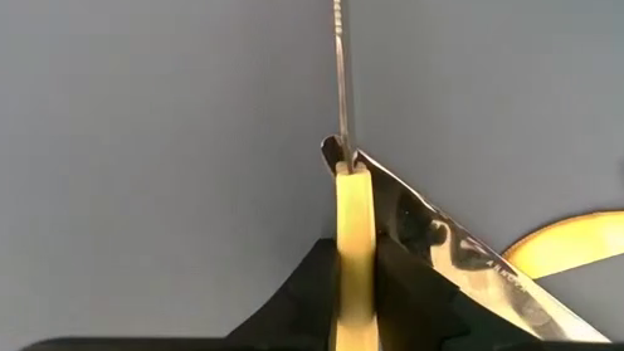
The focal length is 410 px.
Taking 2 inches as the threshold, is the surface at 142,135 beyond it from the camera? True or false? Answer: true
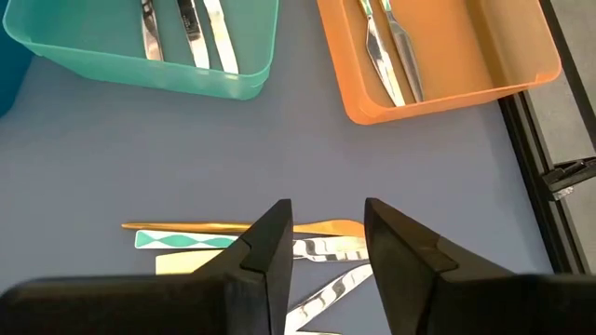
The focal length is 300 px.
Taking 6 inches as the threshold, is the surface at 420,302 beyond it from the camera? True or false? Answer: false
